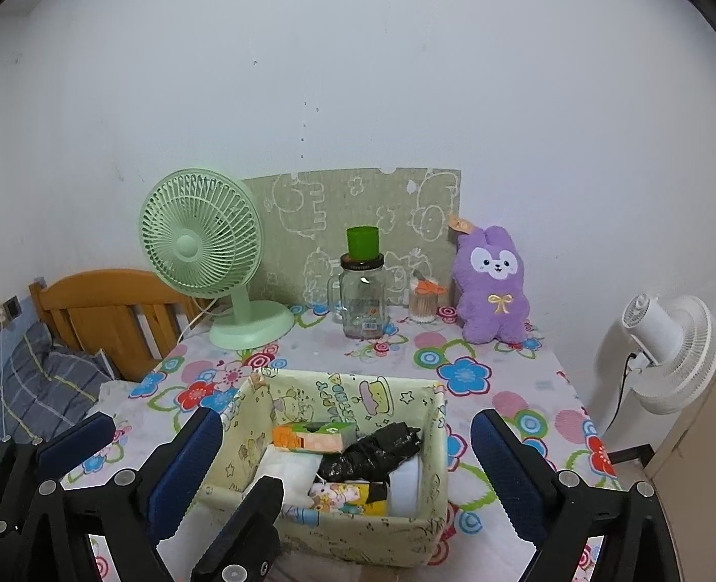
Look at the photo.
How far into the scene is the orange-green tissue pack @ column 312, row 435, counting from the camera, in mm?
264
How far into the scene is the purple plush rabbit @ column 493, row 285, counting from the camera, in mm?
499
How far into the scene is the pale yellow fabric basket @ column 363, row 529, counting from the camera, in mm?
156
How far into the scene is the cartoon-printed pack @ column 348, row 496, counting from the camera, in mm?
230
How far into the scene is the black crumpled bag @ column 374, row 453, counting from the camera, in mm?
270
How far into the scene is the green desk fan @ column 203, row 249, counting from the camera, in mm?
412
